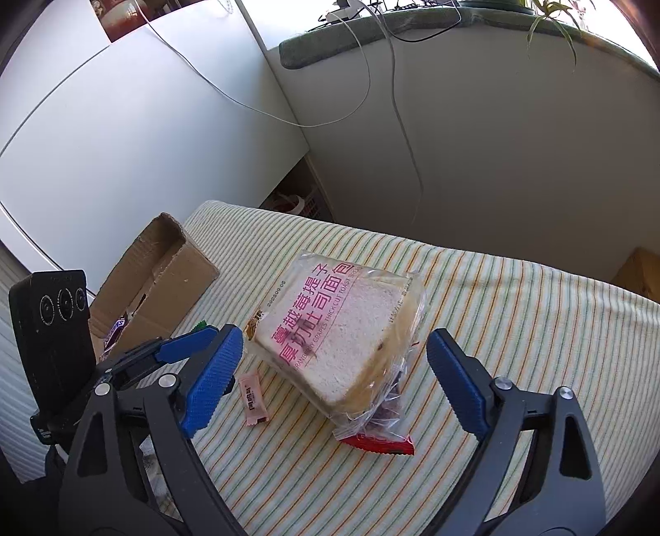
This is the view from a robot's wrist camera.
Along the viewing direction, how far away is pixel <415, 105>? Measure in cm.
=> 40 cm
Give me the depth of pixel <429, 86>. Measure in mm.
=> 351 mm
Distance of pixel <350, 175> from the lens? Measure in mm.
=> 656 mm
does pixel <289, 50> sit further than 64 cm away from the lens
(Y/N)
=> N
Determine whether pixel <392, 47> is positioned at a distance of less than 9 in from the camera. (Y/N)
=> N
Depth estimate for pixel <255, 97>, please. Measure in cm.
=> 47 cm
